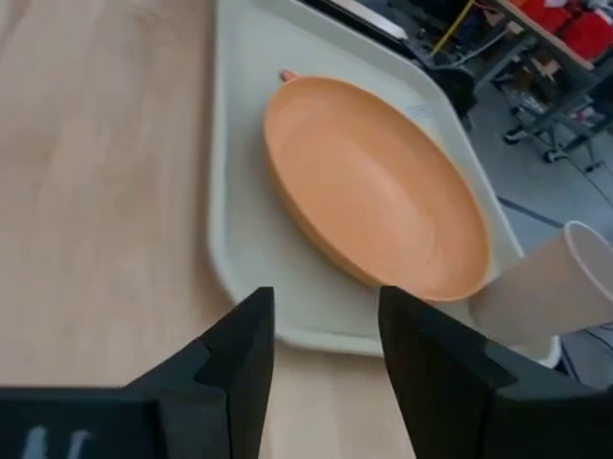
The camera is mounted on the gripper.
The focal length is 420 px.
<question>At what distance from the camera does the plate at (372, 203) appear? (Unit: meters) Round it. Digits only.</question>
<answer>0.37</answer>
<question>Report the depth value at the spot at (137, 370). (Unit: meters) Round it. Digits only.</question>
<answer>0.20</answer>
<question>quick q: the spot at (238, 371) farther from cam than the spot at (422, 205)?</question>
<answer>Nope</answer>
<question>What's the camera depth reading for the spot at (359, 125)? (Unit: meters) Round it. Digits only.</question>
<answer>0.41</answer>
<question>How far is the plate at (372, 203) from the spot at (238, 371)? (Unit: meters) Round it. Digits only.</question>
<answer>0.32</answer>
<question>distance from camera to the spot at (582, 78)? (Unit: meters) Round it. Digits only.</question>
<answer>2.62</answer>
